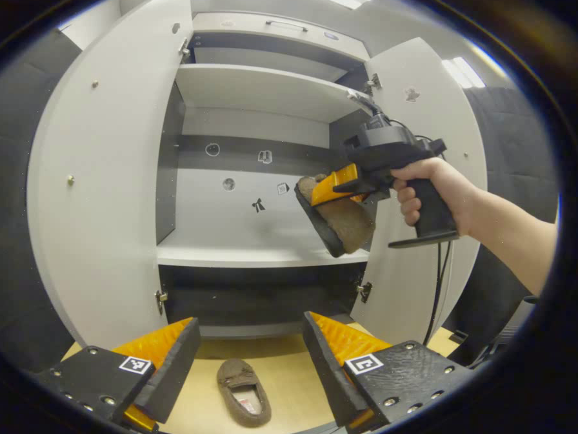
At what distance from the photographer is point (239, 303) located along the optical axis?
0.518 metres

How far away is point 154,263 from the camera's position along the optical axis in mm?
306

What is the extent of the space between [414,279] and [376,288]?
116mm

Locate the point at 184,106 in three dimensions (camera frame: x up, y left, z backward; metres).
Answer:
(0.397, 0.304, -0.493)

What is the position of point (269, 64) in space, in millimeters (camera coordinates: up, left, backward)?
(587, 27, -517)

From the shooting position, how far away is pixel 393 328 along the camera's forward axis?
363 millimetres

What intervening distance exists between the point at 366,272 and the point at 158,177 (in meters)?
0.557

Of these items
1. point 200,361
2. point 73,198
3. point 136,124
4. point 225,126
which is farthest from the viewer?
point 225,126

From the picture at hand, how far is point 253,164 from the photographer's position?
0.615m

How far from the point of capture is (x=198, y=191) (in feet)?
1.902

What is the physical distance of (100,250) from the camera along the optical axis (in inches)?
5.54

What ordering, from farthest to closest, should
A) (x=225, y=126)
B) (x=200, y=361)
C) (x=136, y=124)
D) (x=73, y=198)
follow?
(x=225, y=126) > (x=200, y=361) > (x=136, y=124) > (x=73, y=198)

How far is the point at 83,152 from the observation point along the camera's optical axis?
3.89 inches

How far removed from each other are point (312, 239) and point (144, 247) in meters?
0.454

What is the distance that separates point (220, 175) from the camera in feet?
1.939

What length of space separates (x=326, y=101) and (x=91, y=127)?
563 millimetres

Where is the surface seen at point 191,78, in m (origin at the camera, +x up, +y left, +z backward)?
(0.385, 0.211, -0.348)

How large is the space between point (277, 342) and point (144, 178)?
0.592 meters

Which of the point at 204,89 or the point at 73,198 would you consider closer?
the point at 73,198

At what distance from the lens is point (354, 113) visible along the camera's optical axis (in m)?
0.542

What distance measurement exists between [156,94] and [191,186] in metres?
0.375

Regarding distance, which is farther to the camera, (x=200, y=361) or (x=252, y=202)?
(x=252, y=202)

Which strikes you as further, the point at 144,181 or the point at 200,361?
the point at 200,361
